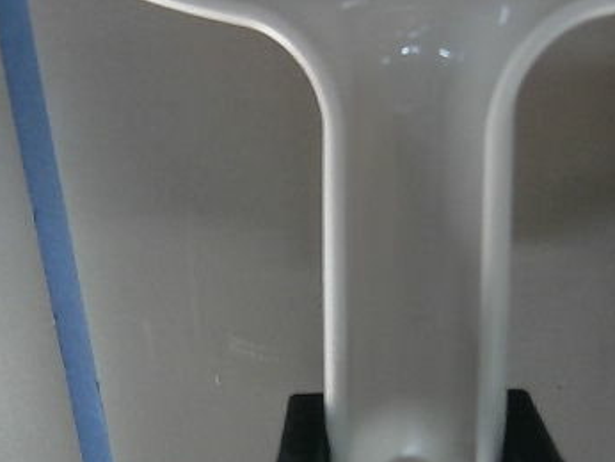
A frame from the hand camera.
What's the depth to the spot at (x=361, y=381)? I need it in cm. 16.4
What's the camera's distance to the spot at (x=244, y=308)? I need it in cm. 22.4
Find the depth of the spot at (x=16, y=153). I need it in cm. 22.3
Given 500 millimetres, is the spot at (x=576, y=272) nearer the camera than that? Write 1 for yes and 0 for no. 1
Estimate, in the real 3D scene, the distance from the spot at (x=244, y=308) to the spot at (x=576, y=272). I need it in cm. 8.7
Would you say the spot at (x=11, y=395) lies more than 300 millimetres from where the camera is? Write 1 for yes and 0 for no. 0
